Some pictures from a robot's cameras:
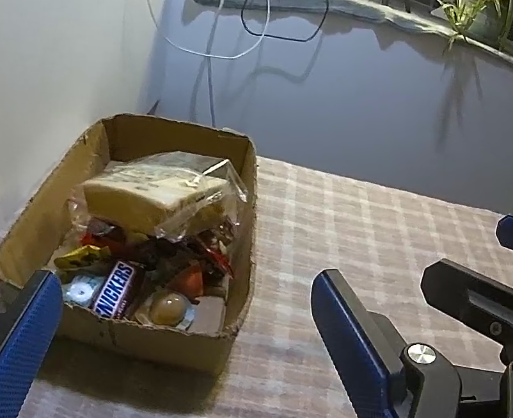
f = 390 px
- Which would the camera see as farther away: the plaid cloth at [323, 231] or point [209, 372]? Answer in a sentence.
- Out of the plaid cloth at [323, 231] and point [209, 372], the one further from the camera is the plaid cloth at [323, 231].
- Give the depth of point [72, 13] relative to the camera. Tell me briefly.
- The range from the camera to point [72, 13] is 14.7 in.
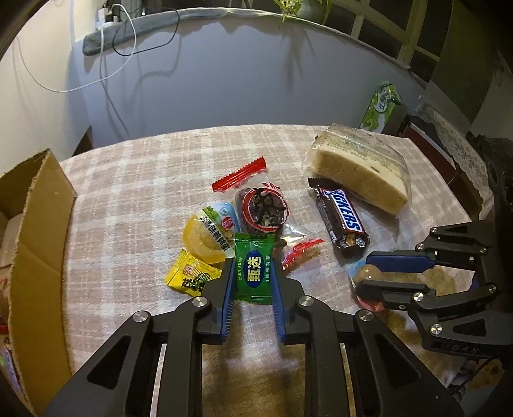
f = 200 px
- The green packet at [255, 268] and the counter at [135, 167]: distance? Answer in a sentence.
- The vector from the green packet at [255, 268] to the counter at [135, 167] has a length of 6.5 in.
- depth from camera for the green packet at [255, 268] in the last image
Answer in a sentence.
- The camera is separated from the green packet at [255, 268] in the last image by 4.7 in.
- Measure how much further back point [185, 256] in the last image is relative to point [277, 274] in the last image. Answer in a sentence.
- Depth-wise, point [185, 256] in the last image exceeds point [277, 274] in the last image by 0.9 in.
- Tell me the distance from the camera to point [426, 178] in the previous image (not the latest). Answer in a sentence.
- The depth at point [426, 178] in the previous image (not the latest) is 38.5 in.
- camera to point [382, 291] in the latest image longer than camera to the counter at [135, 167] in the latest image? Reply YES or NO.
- NO
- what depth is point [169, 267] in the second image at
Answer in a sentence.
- Point [169, 267] in the second image lies at roughly 5.1 in from the camera.
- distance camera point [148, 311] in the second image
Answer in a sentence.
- Looking through the camera, point [148, 311] in the second image is about 4.3 in away.
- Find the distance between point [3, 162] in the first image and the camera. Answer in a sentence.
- The camera sees point [3, 162] in the first image at a depth of 12.4 in.
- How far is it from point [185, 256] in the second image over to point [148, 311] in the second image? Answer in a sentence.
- The direct distance between point [185, 256] in the second image and point [148, 311] in the second image works out to 1.9 in.
